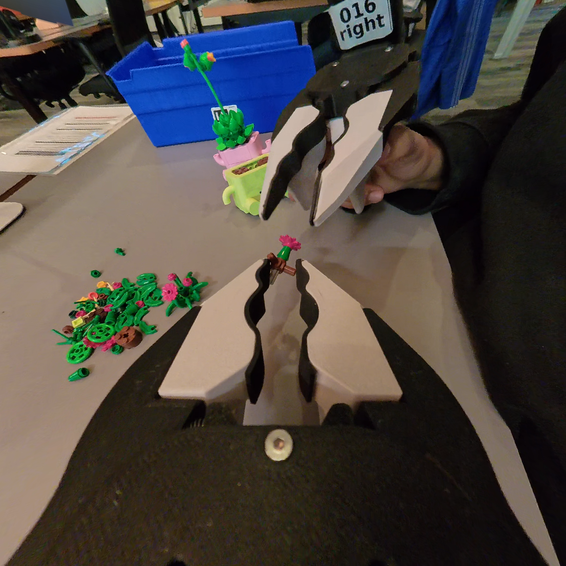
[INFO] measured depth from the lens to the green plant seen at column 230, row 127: 26 centimeters.
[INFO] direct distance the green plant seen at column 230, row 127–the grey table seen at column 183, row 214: 11 centimeters.
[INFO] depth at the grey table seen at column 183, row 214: 29 centimeters.
